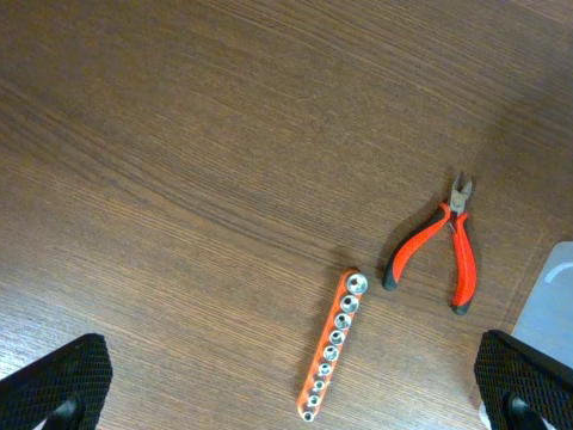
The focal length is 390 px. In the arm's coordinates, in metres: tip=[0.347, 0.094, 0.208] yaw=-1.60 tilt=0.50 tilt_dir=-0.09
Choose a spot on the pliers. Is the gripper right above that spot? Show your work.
Pliers: pixel (450, 215)
Spot straight below the gripper: (284, 269)
Offset right in the image: about 0.133 m
Offset up in the image: about 0.046 m
Image right, in the arm's axes = (cos(yaw), sin(yaw)) = (cos(-1.60), sin(-1.60)) = (-0.029, -1.000)
Image up, in the arm's axes = (-sin(yaw), cos(yaw)) = (1.000, -0.029)
Move = offset right * image right + offset up * image up = 0.133 * (-0.029, -1.000) + 0.046 * (1.000, -0.029) = (0.042, -0.134) m
Target = tip + move = (0.347, 0.094) + (0.042, -0.134) = (0.389, -0.040) m
Length of the move = sqrt(0.042^2 + (-0.134)^2) = 0.140 m
Lined up (within 0.02 m)? 0.140 >= 0.02, so no
